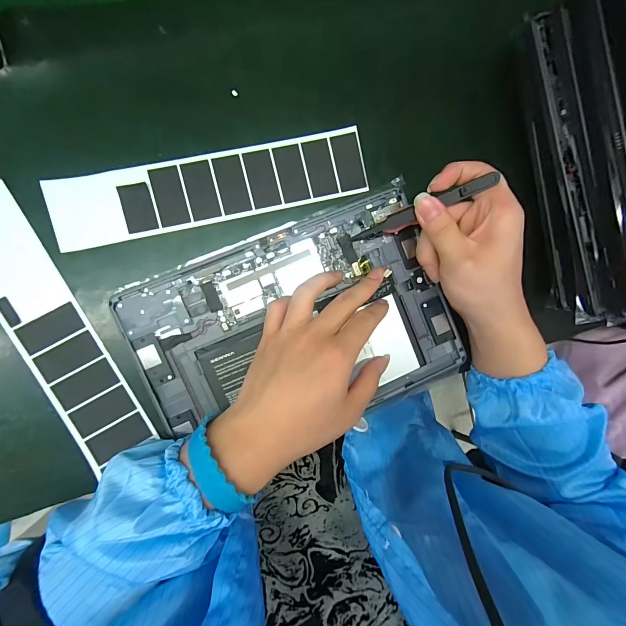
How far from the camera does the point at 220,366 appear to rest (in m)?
0.27

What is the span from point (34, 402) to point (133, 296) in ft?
0.41

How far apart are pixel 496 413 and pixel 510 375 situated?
38mm

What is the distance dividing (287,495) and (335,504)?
0.04 meters

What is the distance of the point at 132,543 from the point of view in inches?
7.36

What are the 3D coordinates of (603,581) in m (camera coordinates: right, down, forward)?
(0.160, 0.148, 0.182)

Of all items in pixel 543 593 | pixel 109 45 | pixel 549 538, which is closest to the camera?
pixel 543 593

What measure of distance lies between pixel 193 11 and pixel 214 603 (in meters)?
0.42

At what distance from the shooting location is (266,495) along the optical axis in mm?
292

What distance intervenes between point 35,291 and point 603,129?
1.753 ft

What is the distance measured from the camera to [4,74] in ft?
0.85

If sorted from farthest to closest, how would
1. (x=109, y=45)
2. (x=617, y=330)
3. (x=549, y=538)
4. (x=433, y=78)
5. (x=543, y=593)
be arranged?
(x=617, y=330) > (x=433, y=78) > (x=109, y=45) > (x=549, y=538) > (x=543, y=593)

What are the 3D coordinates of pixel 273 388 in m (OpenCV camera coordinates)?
(-0.026, 0.050, 0.218)

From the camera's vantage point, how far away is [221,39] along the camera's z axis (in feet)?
0.93

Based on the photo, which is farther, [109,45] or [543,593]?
[109,45]

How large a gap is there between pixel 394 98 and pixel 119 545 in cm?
40.1

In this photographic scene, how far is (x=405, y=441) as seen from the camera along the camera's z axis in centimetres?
32.2

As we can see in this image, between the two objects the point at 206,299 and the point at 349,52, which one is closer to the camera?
the point at 206,299

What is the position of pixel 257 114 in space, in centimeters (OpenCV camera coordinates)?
(-4.9, -17.7, 29.4)

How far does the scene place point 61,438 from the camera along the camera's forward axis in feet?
0.90

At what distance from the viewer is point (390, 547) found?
0.18m

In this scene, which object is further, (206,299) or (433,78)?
(433,78)

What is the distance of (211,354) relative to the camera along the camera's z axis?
26.6cm
